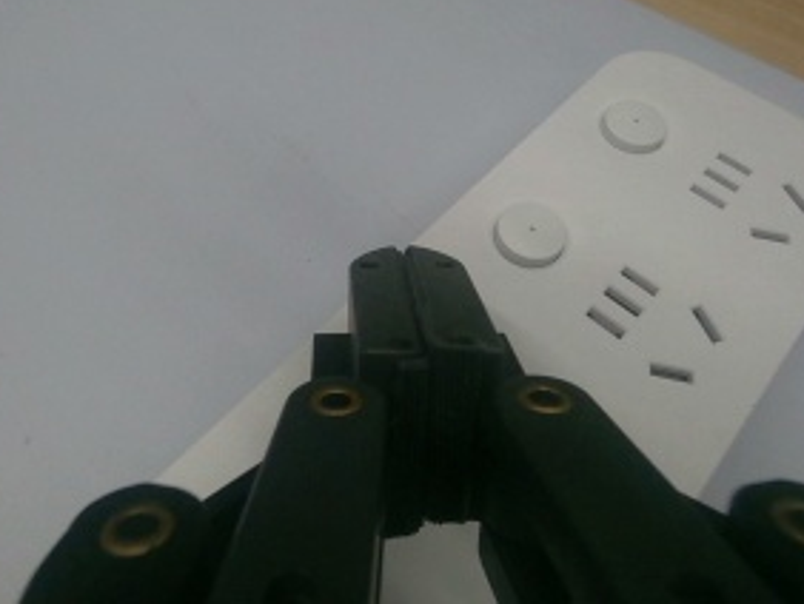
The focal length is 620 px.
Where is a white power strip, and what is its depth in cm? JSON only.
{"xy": [654, 235], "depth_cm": 13.1}
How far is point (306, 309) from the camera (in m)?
0.156
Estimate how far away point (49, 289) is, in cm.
15.8
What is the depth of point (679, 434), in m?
0.108
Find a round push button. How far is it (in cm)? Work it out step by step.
Position in the image: (528, 229)
Endpoints: (494, 235), (565, 235)
Span in pixels = 565 - 494 = 71 px
Real span ≈ 1.5 cm
Distance from the camera = focal length · real span / span in pixels = 620 · 1.5 / 71 = 13.1 cm
